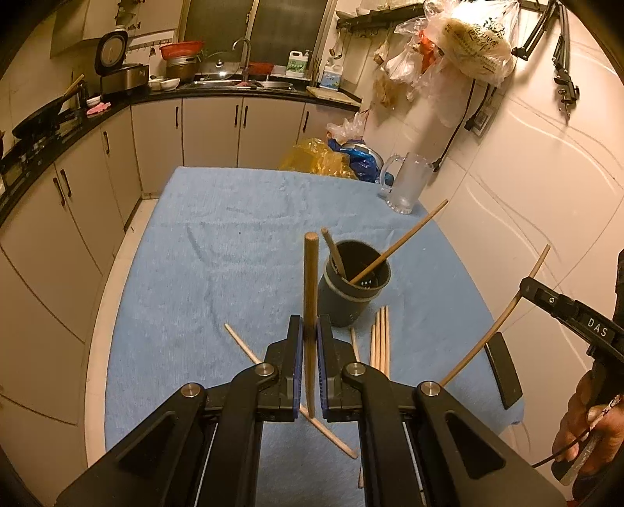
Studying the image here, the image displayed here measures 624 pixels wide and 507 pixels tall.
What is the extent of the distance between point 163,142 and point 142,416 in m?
1.53

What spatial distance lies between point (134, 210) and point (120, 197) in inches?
10.39

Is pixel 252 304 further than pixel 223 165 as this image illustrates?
No

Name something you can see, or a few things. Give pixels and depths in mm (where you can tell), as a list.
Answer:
- black phone (503, 369)
- clear glass mug (408, 181)
- table (194, 273): 335 mm
- wooden chopstick (311, 296)
- dark grey utensil cup (353, 291): 272 mm

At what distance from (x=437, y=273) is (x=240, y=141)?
1343 millimetres

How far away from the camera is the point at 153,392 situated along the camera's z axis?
207 millimetres

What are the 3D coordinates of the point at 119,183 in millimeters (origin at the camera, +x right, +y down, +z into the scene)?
(-1117, -447, 1027)

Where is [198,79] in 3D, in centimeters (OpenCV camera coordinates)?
(-83.2, -134.6, 126.1)

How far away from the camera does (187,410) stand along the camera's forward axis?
53 mm

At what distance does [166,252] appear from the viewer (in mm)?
344

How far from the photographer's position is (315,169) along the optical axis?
809 mm

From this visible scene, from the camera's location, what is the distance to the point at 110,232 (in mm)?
983

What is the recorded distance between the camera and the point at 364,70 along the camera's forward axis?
1119 mm

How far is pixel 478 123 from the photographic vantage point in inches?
20.06

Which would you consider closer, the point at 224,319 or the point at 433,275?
the point at 224,319

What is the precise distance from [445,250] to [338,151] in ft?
2.25

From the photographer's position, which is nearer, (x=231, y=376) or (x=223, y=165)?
(x=231, y=376)

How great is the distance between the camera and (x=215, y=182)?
50.2 centimetres
